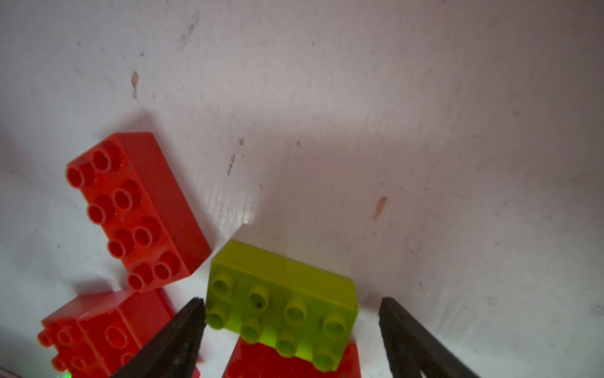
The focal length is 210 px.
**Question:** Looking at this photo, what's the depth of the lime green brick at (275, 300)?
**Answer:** The camera is 8.8 centimeters from the lime green brick at (275, 300).

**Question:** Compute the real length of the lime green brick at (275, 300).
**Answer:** I'd say 6.1 centimeters.

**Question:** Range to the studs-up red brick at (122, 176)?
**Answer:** It's 8.8 centimeters away.

